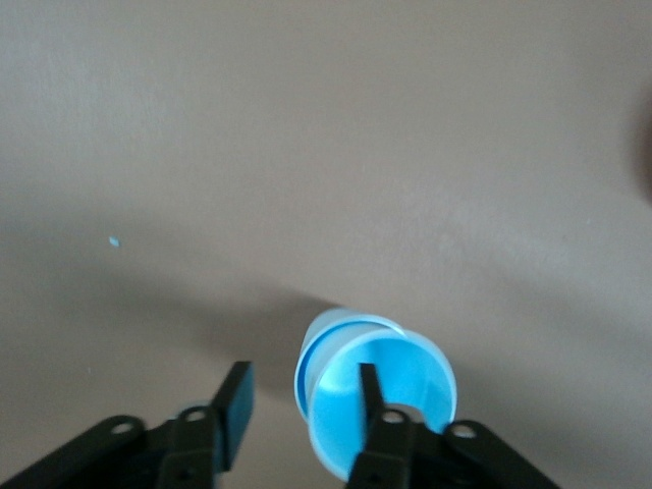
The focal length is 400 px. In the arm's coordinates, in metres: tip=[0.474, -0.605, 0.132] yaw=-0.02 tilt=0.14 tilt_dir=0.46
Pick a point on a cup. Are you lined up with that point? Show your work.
Cup: at (344, 338)
Spot straight below the gripper: (293, 327)
Offset right in the picture ≈ 0.025 m
Offset up in the picture ≈ 0.011 m (as if seen from straight overhead; perspective puts the point's pixel below the landing spot)
Picture right, in the arm's axes = (cos(yaw), sin(yaw)) = (cos(-0.02), sin(-0.02)) = (1.000, -0.020)
Picture up, in the arm's axes = (-sin(yaw), cos(yaw)) = (0.020, 1.000)
Move = offset right · picture right + offset up · picture up = 0.025 · (1.000, -0.020) + 0.011 · (0.020, 1.000) = (0.025, 0.010) m
New position = tip + move = (0.474, -0.605) + (0.025, 0.010) = (0.499, -0.595) m
Length of the move = √(0.025² + 0.010²) = 0.027 m
Lined up (within 0.02 m)? 0.027 ≥ 0.02, so no
